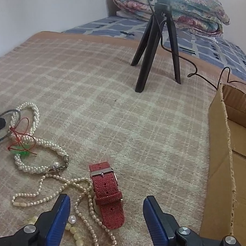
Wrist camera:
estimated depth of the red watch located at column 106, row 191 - 118 millimeters.
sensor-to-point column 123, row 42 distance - 500 millimeters.
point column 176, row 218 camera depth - 150 millimeters.
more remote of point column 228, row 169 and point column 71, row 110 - Point column 71, row 110.
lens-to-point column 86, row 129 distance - 228 millimeters.
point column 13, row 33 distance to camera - 457 millimeters.
